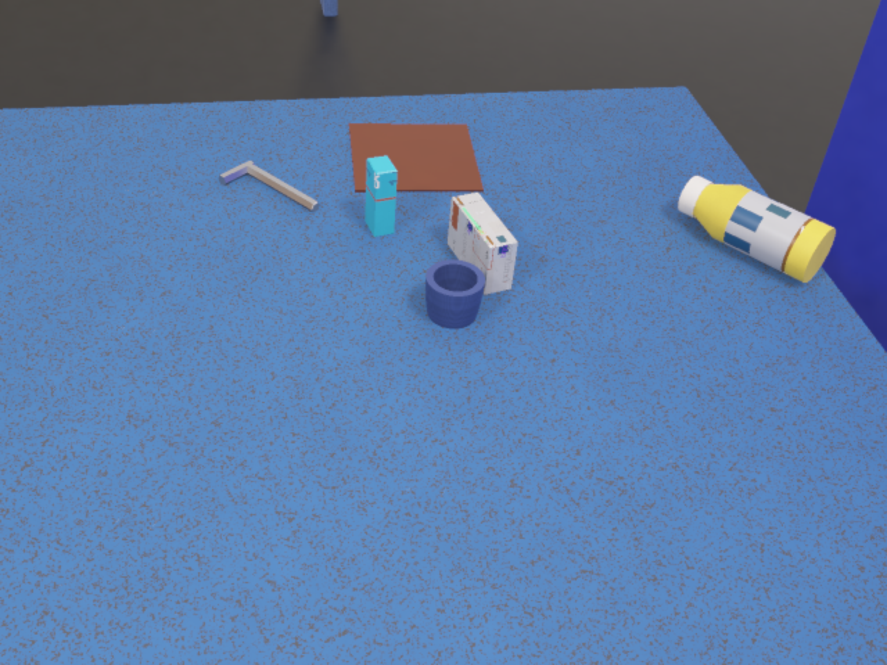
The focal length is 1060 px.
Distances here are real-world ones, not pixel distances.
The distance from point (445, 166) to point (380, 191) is 118mm.
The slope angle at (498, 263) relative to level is 90 deg.
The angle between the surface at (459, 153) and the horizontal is 0 deg.
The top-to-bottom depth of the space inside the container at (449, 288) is 29mm.
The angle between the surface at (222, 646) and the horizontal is 0 deg.
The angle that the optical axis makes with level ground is 41 deg.
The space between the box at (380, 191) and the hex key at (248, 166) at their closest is 37mm.
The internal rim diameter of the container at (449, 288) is 30mm.
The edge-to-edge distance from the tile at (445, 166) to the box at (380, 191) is 36mm.
